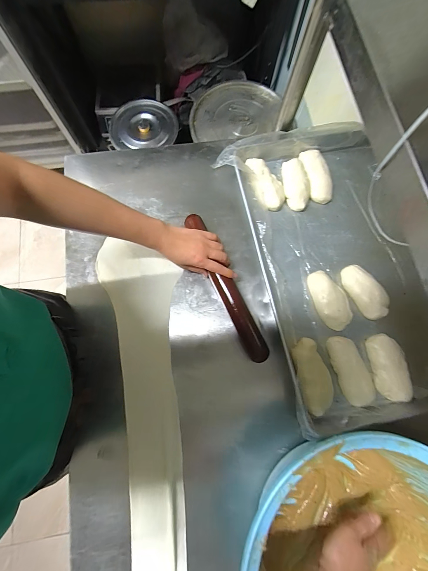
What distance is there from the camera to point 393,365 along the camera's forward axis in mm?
466

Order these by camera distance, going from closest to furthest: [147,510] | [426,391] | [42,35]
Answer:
[147,510] → [426,391] → [42,35]

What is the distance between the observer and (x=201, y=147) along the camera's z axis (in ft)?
1.93

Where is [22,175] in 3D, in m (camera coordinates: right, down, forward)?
(-0.232, -0.133, 0.294)

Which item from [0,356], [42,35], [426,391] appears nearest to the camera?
[0,356]

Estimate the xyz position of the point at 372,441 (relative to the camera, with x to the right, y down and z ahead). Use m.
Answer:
(0.217, 0.212, 0.330)

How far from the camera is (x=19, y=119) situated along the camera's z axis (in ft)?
3.83

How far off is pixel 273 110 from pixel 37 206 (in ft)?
3.78

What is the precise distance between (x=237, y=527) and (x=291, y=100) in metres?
0.79

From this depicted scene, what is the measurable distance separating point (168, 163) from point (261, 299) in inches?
15.38

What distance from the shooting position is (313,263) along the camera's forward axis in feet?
1.73

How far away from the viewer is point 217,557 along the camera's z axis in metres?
0.40

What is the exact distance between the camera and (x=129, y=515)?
1.334 feet

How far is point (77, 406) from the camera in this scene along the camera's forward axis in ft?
1.25

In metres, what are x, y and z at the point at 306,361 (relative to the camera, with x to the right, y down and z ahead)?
(0.176, 0.144, 0.458)

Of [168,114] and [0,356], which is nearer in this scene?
[0,356]

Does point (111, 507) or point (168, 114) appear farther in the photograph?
point (168, 114)

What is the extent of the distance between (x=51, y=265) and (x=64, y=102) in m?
0.88

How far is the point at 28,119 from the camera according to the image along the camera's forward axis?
3.829 feet

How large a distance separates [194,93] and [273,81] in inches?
17.14

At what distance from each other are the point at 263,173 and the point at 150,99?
1.03 meters

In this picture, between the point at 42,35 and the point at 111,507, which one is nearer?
the point at 111,507

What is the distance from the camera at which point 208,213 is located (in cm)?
54.5
